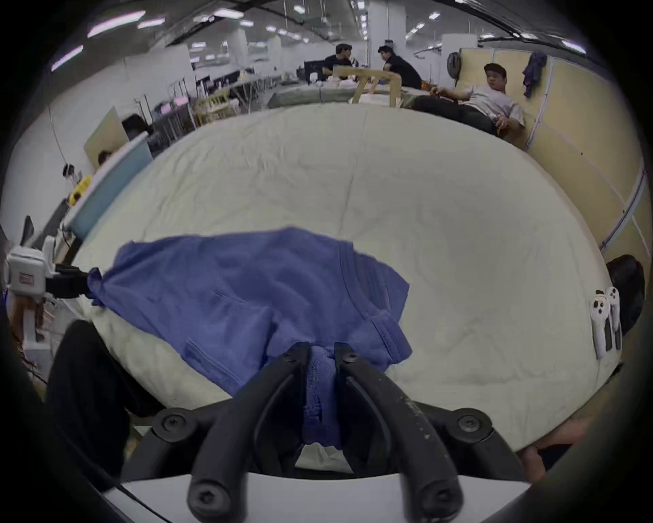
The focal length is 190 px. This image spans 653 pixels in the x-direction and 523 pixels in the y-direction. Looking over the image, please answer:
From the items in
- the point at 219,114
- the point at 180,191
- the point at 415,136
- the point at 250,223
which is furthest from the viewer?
the point at 219,114

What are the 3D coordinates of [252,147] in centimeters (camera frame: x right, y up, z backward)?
(-20.6, 31.8, -44.9)

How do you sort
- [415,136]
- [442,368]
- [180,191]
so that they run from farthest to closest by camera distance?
[415,136], [180,191], [442,368]

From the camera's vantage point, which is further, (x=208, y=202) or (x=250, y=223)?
(x=208, y=202)

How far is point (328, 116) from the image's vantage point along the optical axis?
0.585 m

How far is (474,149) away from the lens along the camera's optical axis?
16.95 inches

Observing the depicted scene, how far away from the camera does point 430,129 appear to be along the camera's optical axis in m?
0.508

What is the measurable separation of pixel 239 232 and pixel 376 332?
0.224 metres

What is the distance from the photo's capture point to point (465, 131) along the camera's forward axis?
56.2cm

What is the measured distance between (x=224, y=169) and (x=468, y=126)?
110.6cm

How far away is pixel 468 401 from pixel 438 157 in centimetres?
47.5

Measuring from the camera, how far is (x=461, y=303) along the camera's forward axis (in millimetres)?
172

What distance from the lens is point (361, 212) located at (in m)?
0.261

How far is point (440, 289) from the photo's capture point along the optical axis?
18.5 cm

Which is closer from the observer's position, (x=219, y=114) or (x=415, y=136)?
(x=415, y=136)

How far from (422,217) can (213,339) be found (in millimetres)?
290

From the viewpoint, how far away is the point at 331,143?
41.2 cm

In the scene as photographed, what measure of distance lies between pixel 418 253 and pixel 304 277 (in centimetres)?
14.1

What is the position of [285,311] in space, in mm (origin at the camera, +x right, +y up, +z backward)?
(-33, -39, -148)

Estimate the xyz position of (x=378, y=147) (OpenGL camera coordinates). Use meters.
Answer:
(0.121, 0.268, -0.392)

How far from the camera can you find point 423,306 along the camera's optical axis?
0.176 metres

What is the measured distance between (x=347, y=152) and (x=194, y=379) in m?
0.470

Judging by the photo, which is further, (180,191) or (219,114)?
(219,114)
